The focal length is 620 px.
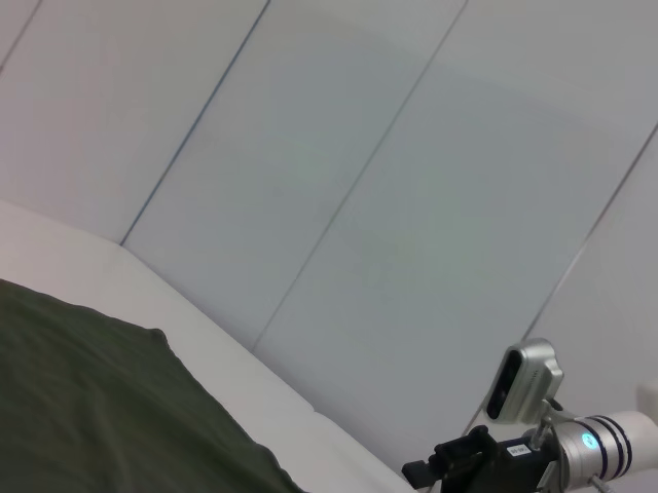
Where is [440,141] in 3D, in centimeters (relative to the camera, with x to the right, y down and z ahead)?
(19.9, -18.3, 105.4)

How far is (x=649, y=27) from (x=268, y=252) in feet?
2.323

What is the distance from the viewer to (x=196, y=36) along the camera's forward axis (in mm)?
1175

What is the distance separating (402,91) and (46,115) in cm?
60.2

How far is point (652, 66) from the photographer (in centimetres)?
93.2

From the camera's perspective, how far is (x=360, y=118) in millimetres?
1128

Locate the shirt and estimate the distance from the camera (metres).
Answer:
(93, 401), 0.546 metres

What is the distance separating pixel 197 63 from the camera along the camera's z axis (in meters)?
1.204

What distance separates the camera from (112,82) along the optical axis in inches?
43.35

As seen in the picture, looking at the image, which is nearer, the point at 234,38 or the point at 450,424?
the point at 450,424

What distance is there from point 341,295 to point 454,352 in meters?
0.216

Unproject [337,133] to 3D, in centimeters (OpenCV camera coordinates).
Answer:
(2.9, -21.4, 114.1)

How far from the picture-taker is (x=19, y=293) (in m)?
0.680

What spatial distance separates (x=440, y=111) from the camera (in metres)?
1.065

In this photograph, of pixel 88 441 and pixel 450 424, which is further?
pixel 450 424

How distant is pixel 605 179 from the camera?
92.5cm

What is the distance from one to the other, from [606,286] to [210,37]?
82.1 centimetres

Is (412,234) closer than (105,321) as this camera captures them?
No
